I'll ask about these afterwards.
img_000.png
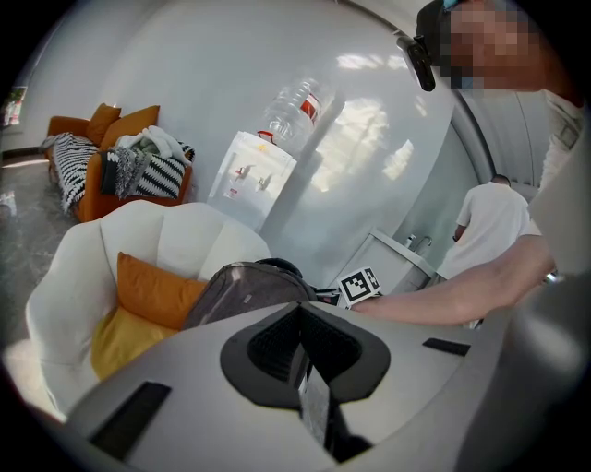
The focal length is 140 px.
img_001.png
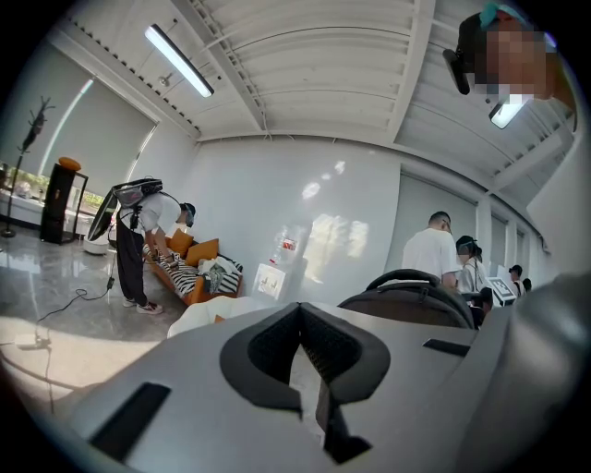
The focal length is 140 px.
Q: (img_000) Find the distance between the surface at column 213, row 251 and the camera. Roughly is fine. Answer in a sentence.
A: The estimated depth of the surface at column 213, row 251 from the camera is 455 millimetres.
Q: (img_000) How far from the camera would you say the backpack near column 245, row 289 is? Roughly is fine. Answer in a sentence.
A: The backpack near column 245, row 289 is at a depth of 318 millimetres.
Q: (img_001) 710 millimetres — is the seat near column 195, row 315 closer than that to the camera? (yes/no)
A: no
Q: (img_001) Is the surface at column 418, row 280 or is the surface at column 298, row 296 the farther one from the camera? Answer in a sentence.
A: Comparing how far the surface at column 418, row 280 and the surface at column 298, row 296 are from the camera, the farther is the surface at column 298, row 296.
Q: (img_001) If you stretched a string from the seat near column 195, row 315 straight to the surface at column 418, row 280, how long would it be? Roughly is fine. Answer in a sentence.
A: Taking depth into account, the seat near column 195, row 315 and the surface at column 418, row 280 are 1377 millimetres apart.
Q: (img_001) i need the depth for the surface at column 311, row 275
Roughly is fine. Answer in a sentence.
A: The surface at column 311, row 275 is at a depth of 1552 millimetres.
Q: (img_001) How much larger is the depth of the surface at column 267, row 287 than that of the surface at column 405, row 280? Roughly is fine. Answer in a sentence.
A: From the camera, the surface at column 267, row 287 is more distant than the surface at column 405, row 280 by 1114 millimetres.
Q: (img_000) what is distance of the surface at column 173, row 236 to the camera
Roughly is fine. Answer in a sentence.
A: From where the picture was taken, the surface at column 173, row 236 is about 404 millimetres away.
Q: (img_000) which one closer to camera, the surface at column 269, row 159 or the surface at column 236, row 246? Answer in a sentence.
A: Of the surface at column 269, row 159 and the surface at column 236, row 246, the camera is closer to the surface at column 236, row 246.
